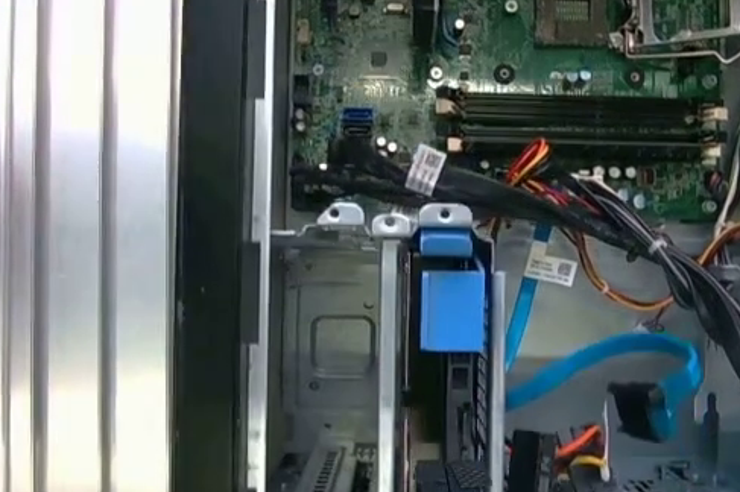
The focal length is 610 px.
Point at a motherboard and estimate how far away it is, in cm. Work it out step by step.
Pixel: (477, 20)
Opposite edges: (293, 40), (720, 53)
Apparent span = sqrt((720 - 293)^2 + (53 - 40)^2) = 427 px
Actual span ≈ 23.4 cm
Depth = focal length * actual span / apparent span = 610 * 23.4 / 427 = 33.4 cm
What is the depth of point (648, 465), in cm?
35.1
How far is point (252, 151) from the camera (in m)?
0.186
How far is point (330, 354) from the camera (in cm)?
35.0
